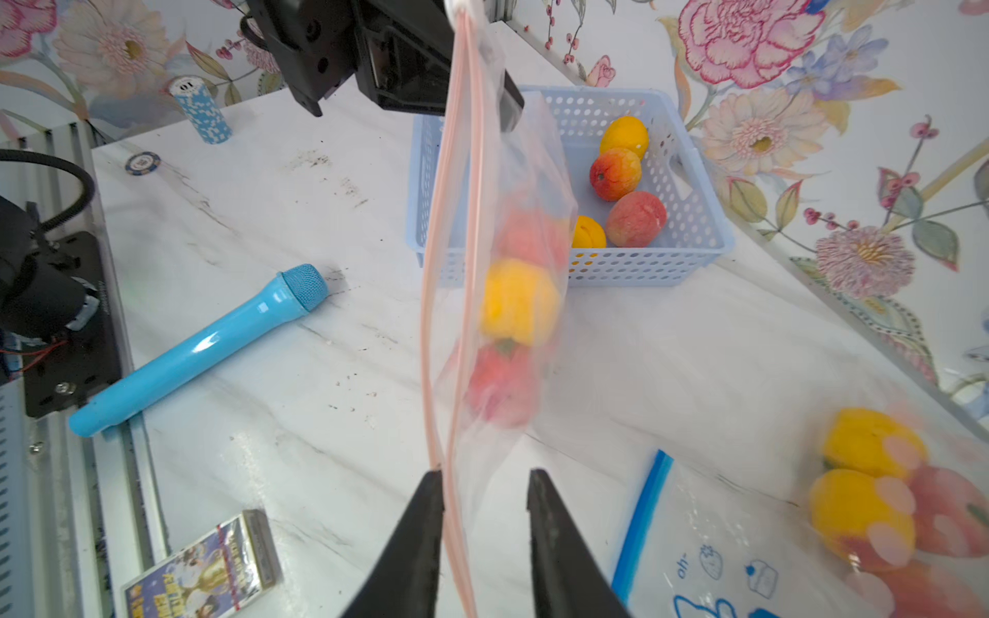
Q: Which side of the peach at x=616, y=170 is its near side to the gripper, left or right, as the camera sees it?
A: Left.
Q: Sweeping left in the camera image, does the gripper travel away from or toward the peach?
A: Away from.
